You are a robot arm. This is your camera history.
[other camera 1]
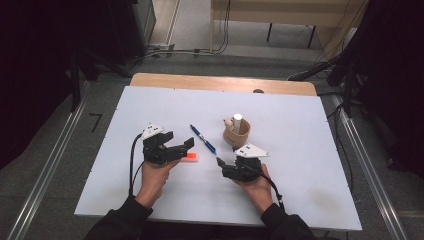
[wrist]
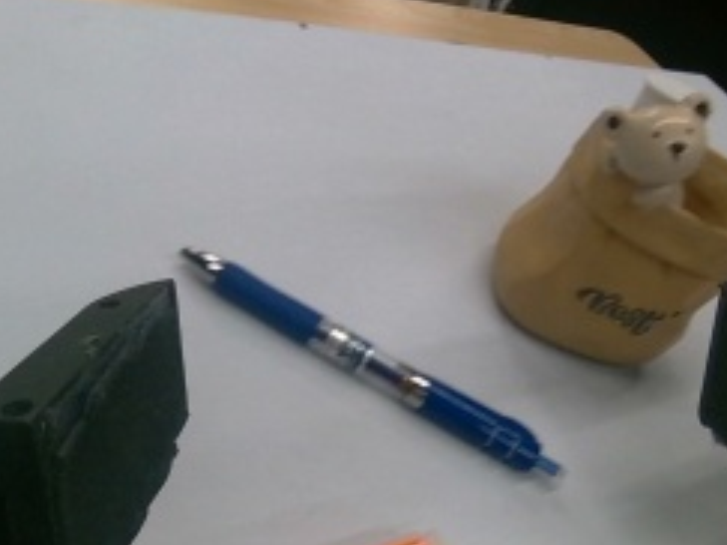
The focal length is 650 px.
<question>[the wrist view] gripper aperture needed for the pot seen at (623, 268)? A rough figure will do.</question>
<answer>73 mm.</answer>
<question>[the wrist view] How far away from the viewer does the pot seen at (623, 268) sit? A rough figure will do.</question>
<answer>232 mm.</answer>
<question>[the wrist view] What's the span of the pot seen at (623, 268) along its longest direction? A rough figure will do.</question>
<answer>105 mm.</answer>
